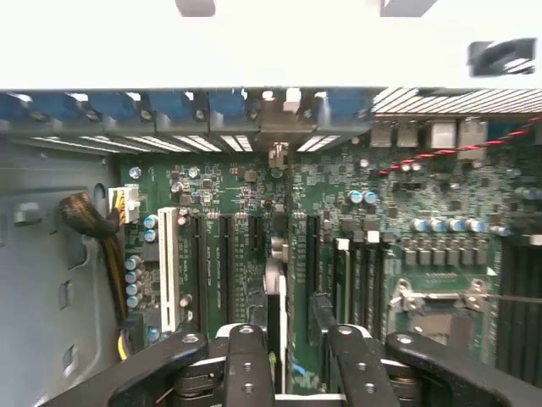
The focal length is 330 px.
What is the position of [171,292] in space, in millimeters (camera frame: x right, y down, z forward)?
(-68, 59, 230)

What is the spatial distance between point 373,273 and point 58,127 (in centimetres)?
20.8

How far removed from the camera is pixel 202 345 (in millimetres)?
95

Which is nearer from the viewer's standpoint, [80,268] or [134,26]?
[134,26]

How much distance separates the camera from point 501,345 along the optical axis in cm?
24.8

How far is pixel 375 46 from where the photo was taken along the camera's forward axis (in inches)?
3.35

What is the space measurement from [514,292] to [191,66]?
10.86 inches

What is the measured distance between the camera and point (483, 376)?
0.079m

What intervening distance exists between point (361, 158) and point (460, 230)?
9.2 centimetres

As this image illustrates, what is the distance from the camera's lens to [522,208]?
0.789 ft

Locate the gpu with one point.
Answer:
(277,296)

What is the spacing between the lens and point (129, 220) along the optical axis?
220 millimetres

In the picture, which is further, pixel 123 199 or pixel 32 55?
pixel 123 199

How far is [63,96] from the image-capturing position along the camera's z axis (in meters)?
0.114

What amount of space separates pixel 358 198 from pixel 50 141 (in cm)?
18.2

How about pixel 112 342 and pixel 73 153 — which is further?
pixel 112 342

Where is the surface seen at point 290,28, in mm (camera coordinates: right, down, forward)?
(5, -46, 84)

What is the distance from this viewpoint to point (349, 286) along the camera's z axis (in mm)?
225
